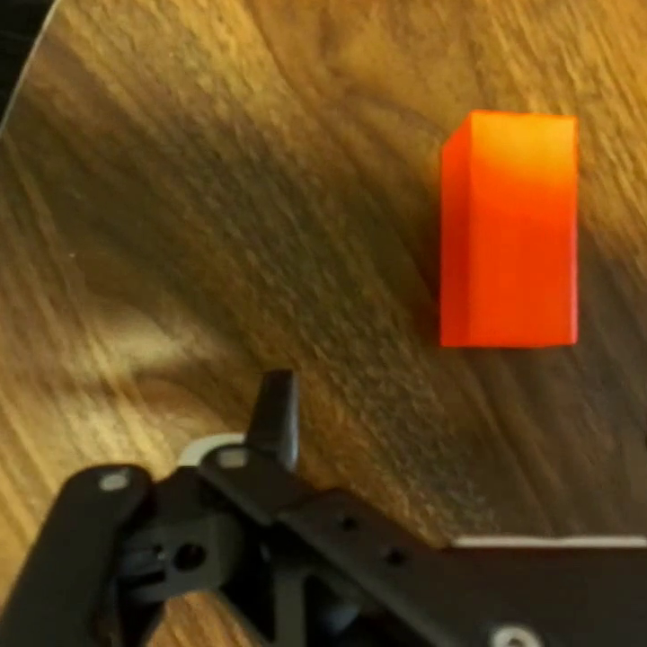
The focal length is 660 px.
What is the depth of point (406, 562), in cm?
8.4
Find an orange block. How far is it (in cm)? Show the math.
Location: (520, 234)
Opposite edges: (508, 348), (509, 112)
Size in the image = √((509 − 508)² + (348 − 112)²) = 236 px
Physical size ≈ 6.0 cm
Depth = focal length × physical size / size in the image = 660 × 6.0 / 236 = 16.8 cm
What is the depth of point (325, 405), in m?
0.189
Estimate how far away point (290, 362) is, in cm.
18.8
